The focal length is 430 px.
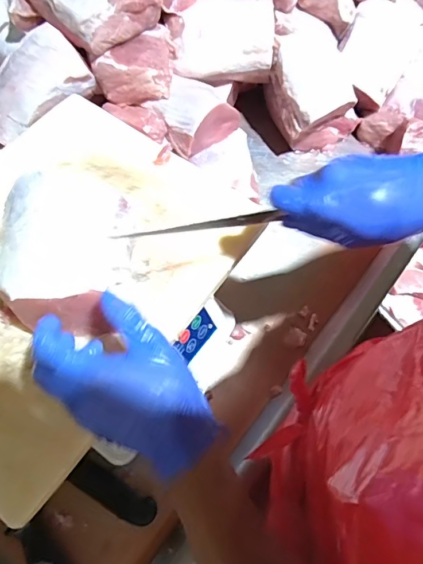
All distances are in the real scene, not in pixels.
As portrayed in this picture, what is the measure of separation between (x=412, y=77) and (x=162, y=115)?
1.688 feet

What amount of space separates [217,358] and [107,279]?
25.4 centimetres

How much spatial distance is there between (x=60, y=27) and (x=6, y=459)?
58.0 cm

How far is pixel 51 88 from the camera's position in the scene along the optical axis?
0.600 metres

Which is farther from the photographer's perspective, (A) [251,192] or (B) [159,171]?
(A) [251,192]

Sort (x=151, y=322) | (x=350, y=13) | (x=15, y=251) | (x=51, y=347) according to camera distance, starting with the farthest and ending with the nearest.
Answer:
1. (x=350, y=13)
2. (x=151, y=322)
3. (x=15, y=251)
4. (x=51, y=347)

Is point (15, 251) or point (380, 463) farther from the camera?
point (15, 251)

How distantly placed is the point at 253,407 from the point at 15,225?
376mm

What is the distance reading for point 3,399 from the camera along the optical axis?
39.0 cm

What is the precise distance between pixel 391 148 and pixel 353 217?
500mm

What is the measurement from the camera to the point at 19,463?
0.368 m

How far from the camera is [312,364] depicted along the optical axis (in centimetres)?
60.3

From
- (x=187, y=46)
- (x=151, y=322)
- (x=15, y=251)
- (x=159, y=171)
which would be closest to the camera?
(x=15, y=251)

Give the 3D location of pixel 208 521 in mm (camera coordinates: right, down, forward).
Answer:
(-2, 164, 302)

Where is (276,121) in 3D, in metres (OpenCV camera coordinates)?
(0.113, -0.281, 0.745)

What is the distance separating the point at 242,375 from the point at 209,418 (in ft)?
0.903

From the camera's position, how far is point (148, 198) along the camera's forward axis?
1.581ft

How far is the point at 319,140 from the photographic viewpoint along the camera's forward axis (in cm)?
74.1

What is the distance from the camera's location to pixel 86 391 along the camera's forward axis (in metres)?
0.301

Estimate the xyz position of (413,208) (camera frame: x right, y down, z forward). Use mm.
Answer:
(154, -56, 328)

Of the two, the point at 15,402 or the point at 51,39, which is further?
the point at 51,39

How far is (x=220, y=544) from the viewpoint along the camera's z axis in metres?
0.297

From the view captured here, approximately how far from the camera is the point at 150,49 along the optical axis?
2.025 ft
